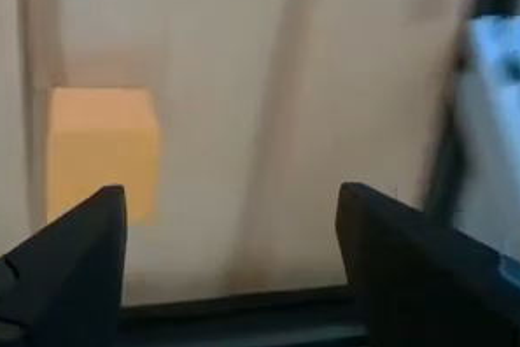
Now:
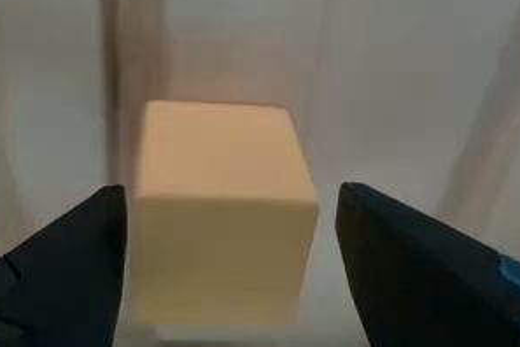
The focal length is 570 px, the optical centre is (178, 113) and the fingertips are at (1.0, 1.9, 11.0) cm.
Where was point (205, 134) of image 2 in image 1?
[93, 104]
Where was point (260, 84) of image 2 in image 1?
[129, 75]
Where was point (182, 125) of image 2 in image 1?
[78, 104]
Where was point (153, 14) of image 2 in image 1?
[56, 27]
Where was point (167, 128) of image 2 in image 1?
[67, 101]
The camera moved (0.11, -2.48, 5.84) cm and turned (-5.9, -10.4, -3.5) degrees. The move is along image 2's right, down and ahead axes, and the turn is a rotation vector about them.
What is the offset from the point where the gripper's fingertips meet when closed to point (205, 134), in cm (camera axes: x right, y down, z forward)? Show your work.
Match in image 1: (93, 104)
Lens distortion: small
Corrected for the turn = (93, 104) rotated by (5.9, 10.4, 3.5) degrees = (199, 43)
Parallax in y = 43 - 134 = -91 px
Pixels from centre = 43 - 113 = -70 px
Depth = (focal length * move down - pixels from centre * move ahead) / parallax = (570 * (-2.48) - (-70) * 5.84) / (-91) = (-1413.6 - (-408.8)) / (-91) = -1004.8 / (-91) = 11.0 cm
Right of the camera = (x - centre x) * depth / focal length = (205 - 178) * 11.0 / 570 = 0.5 cm
Down from the camera = (y - centre y) * depth / focal length = (134 - 113) * 11.0 / 570 = 0.4 cm
Offset = (right, down, depth) - fingertips = (0.5, 0.4, 11.0) - (1.0, 1.9, 11.0) = (-0.5, -1.5, 0.0) cm
Would the fingertips close on that exact spot? maybe
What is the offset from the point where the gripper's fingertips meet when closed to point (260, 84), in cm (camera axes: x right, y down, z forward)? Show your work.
Match in image 1: (129, 75)
Lens distortion: small
Corrected for the turn = (129, 75) rotated by (5.9, 10.4, 3.5) degrees = (237, 15)
Parallax in y = 15 - 84 = -69 px
Pixels from centre = 15 - 113 = -98 px
Depth = (focal length * move down - pixels from centre * move ahead) / parallax = (570 * (-2.48) - (-98) * 5.84) / (-69) = (-1413.6 - (-572.32)) / (-69) = -841.28 / (-69) = 12.2 cm
Right of the camera = (x - centre x) * depth / focal length = (260 - 178) * 12.2 / 570 = 1.8 cm
Down from the camera = (y - centre y) * depth / focal length = (84 - 113) * 12.2 / 570 = -0.6 cm
Offset = (right, down, depth) - fingertips = (1.8, -0.6, 12.2) - (1.0, 1.9, 11.0) = (0.8, -2.5, 1.2) cm
Would the fingertips close on that exact spot? no
